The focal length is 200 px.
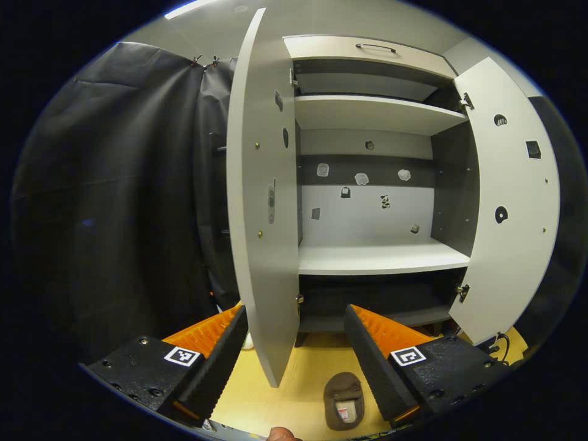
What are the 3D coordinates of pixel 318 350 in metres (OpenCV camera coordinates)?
(0.065, 0.411, 0.432)

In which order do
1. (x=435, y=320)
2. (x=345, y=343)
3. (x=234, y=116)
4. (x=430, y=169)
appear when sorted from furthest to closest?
(x=430, y=169) → (x=345, y=343) → (x=435, y=320) → (x=234, y=116)

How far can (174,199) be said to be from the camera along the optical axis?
1.923 feet

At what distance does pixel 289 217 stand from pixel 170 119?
62.6 cm

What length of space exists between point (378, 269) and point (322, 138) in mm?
473

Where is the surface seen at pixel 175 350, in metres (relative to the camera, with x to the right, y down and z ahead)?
(-0.059, 0.072, 0.062)

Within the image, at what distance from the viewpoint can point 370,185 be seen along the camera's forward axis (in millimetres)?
585

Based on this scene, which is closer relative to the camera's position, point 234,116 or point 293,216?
point 234,116

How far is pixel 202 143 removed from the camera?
0.65 metres

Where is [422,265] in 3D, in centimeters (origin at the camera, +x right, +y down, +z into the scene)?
(30.0, 11.9, 37.6)

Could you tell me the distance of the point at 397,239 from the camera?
60.4 centimetres

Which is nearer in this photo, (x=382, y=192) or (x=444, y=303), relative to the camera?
(x=444, y=303)

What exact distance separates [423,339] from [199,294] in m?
0.80

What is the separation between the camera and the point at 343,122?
0.50 m

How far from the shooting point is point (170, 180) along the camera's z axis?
0.56m

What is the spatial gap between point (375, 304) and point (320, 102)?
62.0 cm

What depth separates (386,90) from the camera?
1.523ft

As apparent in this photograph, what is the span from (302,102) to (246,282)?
1.398 ft

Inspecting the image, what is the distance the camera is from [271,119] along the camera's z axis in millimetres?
219

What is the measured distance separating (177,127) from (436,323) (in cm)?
112.4

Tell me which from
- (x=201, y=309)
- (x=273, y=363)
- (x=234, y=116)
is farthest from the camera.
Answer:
(x=201, y=309)

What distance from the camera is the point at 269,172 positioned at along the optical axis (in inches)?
9.01
